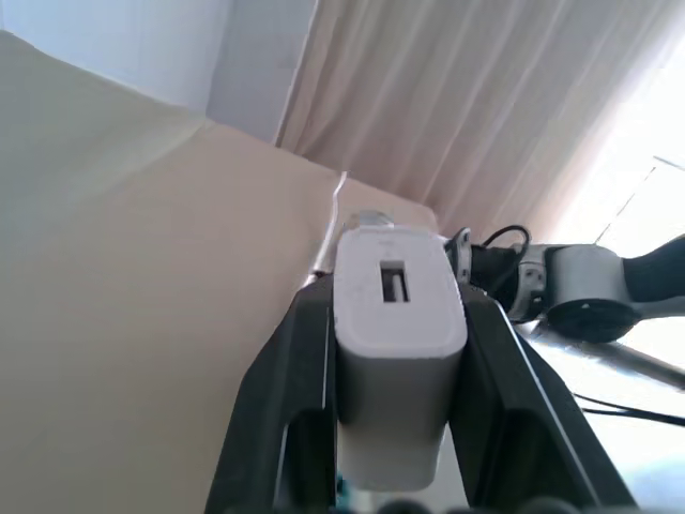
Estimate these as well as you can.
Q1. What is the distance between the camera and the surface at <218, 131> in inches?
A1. 27.9 in

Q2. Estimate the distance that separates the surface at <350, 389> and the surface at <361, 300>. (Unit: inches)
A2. 0.6 in

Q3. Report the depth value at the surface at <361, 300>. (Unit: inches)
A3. 3.0 in

